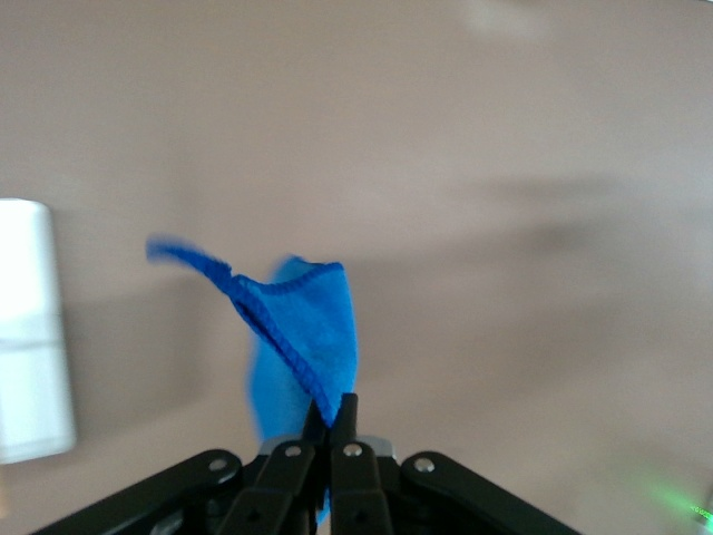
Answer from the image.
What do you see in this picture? A black gripper is pinching a bright blue cloth in front of a blurry beige surface, with a white object at the left edge and a green glow at the lower right.
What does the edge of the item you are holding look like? It has a stitched, ridged border in blue.
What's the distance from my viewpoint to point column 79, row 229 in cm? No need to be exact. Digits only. 41
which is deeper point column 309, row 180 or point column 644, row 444 point column 644, row 444
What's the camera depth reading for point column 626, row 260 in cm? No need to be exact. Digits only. 73
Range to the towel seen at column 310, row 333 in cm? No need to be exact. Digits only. 20
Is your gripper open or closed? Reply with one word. Closed
